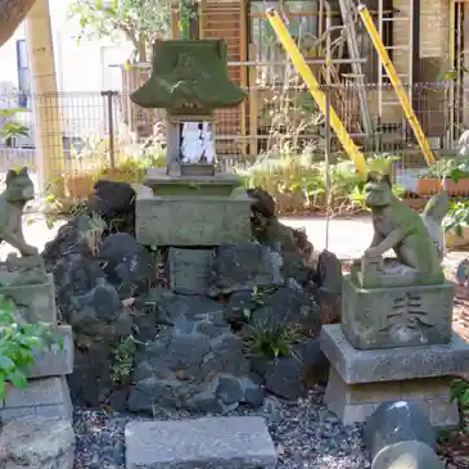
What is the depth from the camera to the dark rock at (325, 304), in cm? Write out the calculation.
Edges: (321, 288), (321, 324)
Actual size across the line of sight ≈ 28.3 cm
Size in the image = 324 - 288 = 36 px
Focal length ≈ 830 px
Depth = focal length * actual size / size in the image = 830 * 28.3 / 36 = 652.5 cm
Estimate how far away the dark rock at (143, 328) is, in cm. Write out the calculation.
Edges: (144, 315), (144, 342)
Actual size across the line of sight ≈ 20.3 cm
Size in the image = 342 - 315 = 27 px
Depth = focal length * actual size / size in the image = 830 * 20.3 / 27 = 624.0 cm
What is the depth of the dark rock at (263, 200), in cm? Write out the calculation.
Edges: (262, 188), (262, 215)
Actual size across the line of sight ≈ 25.0 cm
Size in the image = 215 - 188 = 27 px
Depth = focal length * actual size / size in the image = 830 * 25.0 / 27 = 768.5 cm
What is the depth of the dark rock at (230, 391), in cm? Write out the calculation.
Edges: (229, 374), (229, 404)
Actual size across the line of sight ≈ 19.8 cm
Size in the image = 404 - 374 = 30 px
Depth = focal length * actual size / size in the image = 830 * 19.8 / 30 = 547.8 cm
